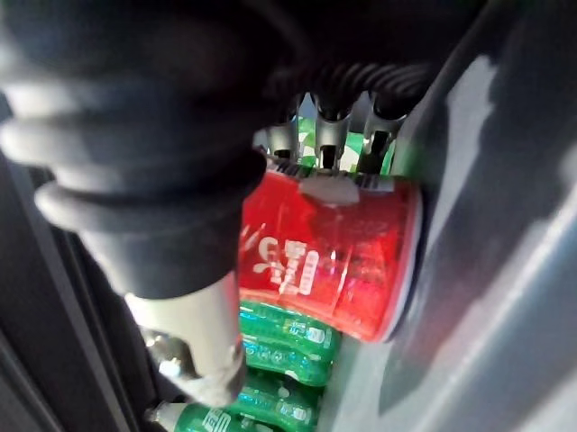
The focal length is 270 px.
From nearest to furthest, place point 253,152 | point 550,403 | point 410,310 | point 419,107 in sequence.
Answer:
point 550,403, point 253,152, point 410,310, point 419,107

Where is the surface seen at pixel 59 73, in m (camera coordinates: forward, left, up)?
(0.039, 0.032, 0.022)

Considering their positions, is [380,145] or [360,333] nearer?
[360,333]

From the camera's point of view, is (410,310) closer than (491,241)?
No

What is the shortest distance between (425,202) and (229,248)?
0.218 feet

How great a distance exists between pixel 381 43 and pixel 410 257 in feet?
0.191

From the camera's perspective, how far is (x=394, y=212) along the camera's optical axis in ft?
0.286

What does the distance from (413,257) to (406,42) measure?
0.058 metres

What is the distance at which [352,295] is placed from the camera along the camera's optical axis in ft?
0.289

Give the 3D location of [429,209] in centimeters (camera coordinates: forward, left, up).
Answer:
(8.6, -4.7, 0.6)

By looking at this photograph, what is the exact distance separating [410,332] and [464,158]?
0.052 m

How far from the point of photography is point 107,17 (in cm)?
3.6

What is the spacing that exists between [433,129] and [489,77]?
0.036 m

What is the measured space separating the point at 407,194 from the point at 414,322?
1.58 inches

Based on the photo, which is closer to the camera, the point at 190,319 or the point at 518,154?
the point at 518,154

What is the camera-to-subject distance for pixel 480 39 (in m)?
0.073

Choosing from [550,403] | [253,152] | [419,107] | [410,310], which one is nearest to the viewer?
[550,403]

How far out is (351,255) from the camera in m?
0.087

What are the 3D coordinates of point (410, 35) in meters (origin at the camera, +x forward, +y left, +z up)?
(0.064, -0.030, 0.045)

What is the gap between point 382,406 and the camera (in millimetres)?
95

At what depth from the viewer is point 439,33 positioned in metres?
0.064

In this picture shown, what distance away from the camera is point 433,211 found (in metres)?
0.083

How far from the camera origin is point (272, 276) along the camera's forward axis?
9.4 cm
